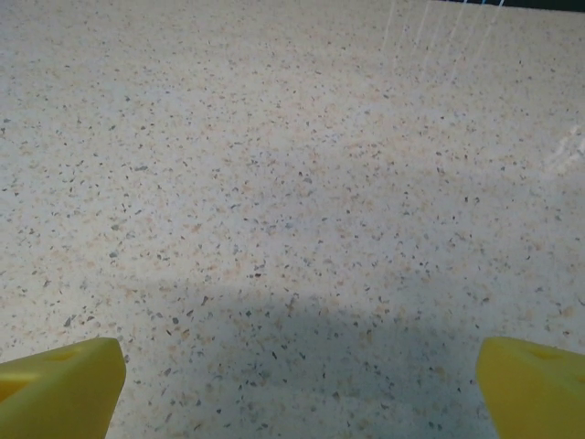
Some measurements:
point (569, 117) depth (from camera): 26 centimeters.
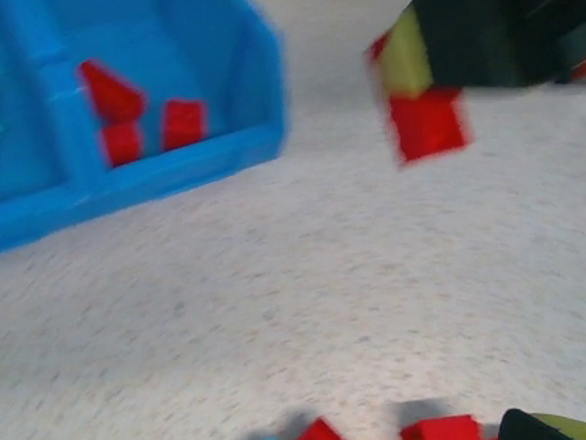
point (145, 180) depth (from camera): 36 centimeters.
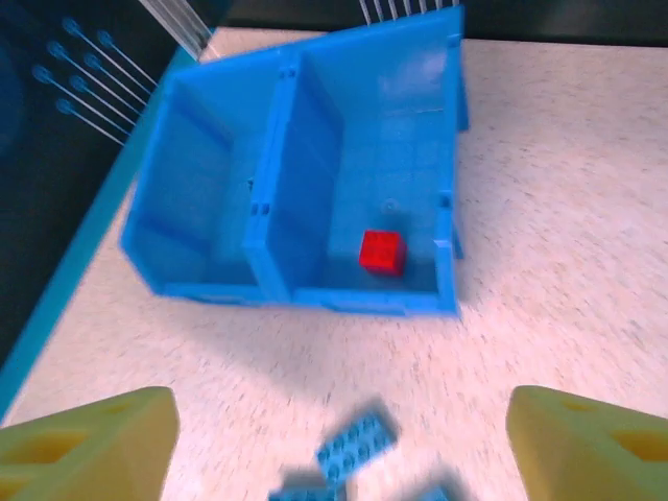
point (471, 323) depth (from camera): 35 centimeters.
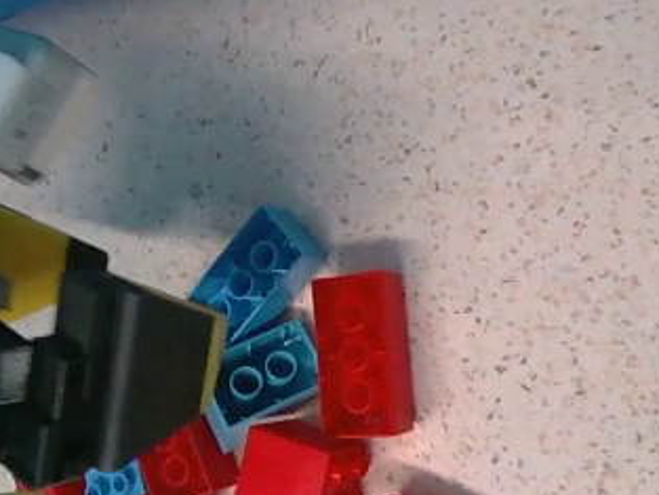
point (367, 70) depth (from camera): 36 centimeters.
